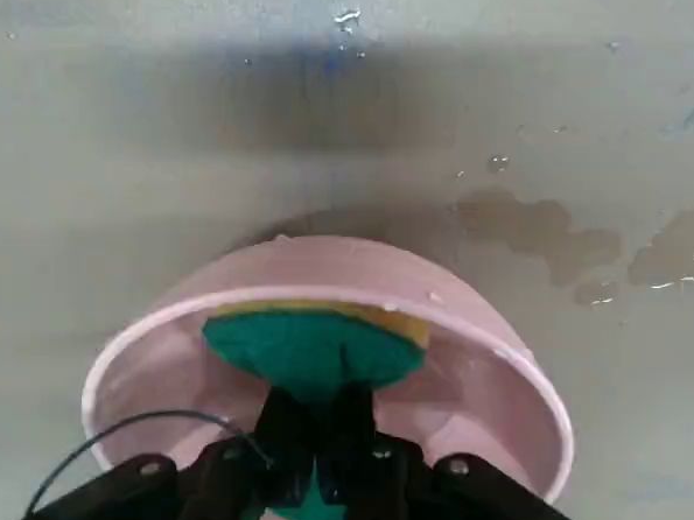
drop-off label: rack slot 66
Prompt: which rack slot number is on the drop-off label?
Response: The label says rack slot 66.

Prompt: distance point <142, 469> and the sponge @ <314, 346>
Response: The distance is about 5.5 cm.

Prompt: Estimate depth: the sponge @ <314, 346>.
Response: 13.6 cm from the camera.

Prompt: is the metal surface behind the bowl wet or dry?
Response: It's wet, with drops and small puddles of water on it.

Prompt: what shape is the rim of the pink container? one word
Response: Round

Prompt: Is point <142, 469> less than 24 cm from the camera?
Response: yes

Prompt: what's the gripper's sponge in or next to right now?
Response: The sponge is inside the pink bowl.

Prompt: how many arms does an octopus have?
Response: An octopus has eight arms.

